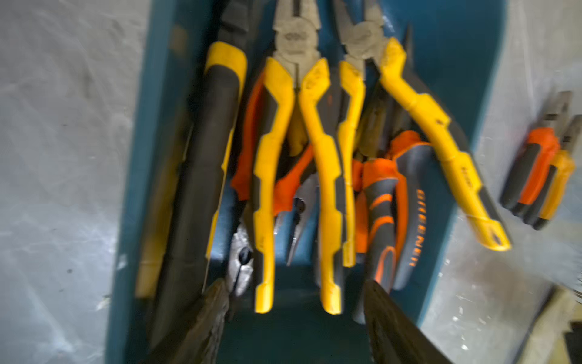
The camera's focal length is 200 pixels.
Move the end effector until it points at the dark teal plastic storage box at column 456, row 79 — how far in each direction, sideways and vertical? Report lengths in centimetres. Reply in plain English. Shift 10.4cm to the right and 8.1cm up.
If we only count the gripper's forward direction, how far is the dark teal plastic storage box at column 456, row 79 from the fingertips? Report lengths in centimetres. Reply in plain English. 8.0cm.
